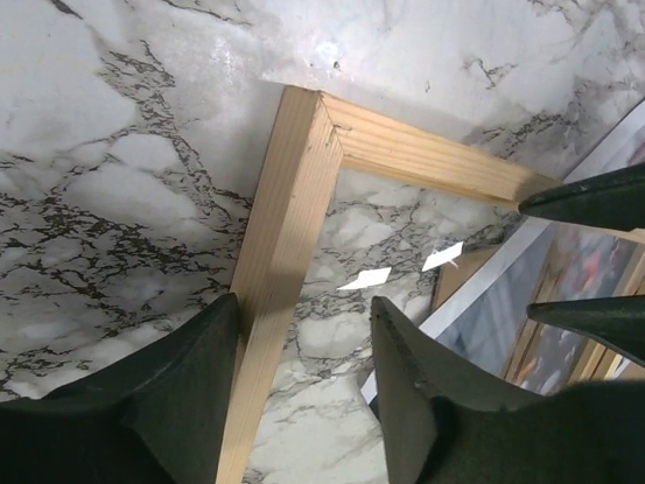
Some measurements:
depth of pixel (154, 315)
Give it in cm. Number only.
14.6
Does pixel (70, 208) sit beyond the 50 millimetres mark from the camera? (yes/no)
yes
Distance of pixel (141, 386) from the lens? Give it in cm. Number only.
7.7
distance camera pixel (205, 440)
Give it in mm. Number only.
106
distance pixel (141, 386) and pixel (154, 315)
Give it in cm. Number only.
7.3
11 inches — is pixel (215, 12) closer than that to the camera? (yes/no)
yes
